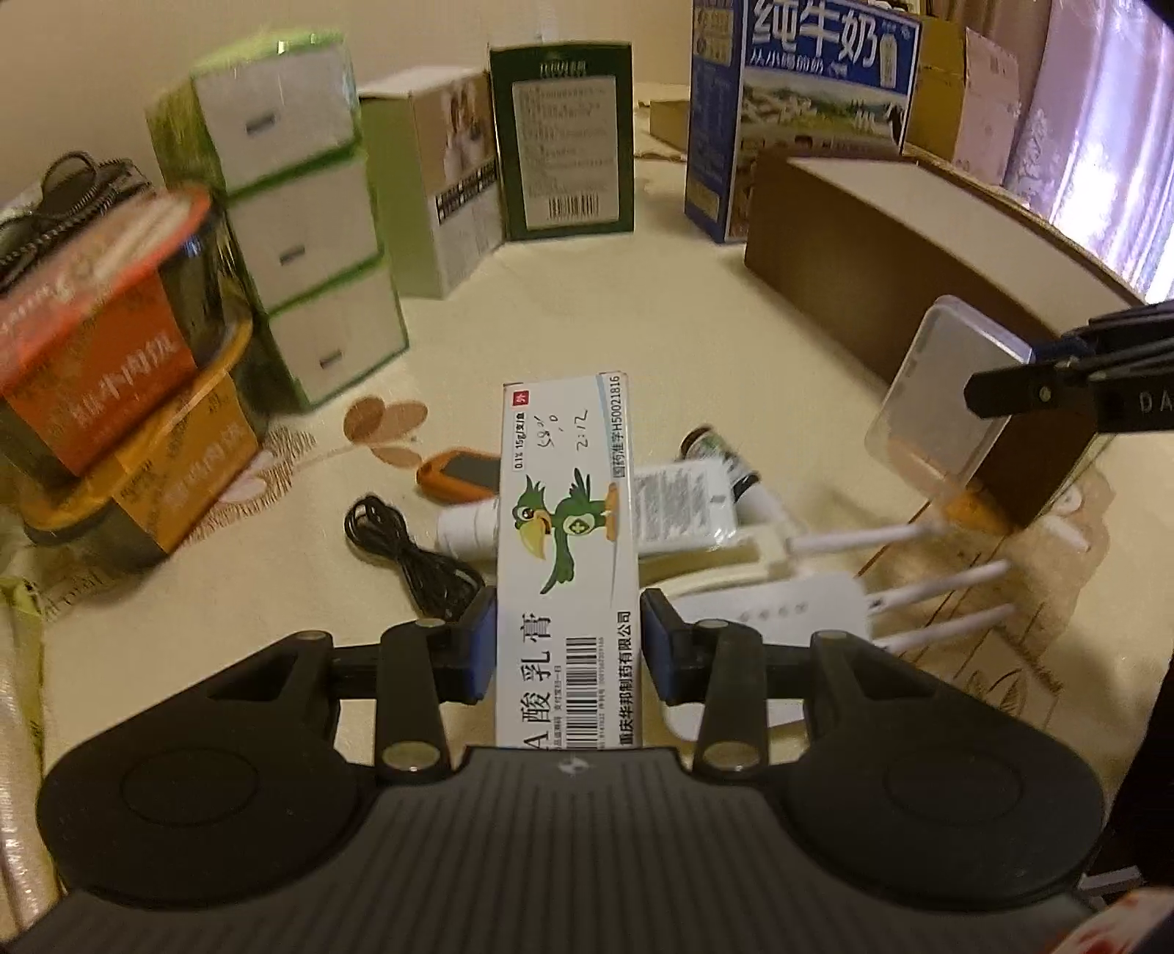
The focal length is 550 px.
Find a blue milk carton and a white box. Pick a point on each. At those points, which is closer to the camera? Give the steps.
Blue milk carton: pixel (817, 74), depth ~ 37.3 cm
White box: pixel (569, 591), depth ~ 13.7 cm
Depths: 13.7 < 37.3
Answer: white box
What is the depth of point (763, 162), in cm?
38.6
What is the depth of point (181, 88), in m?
0.187
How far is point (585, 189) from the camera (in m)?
0.484
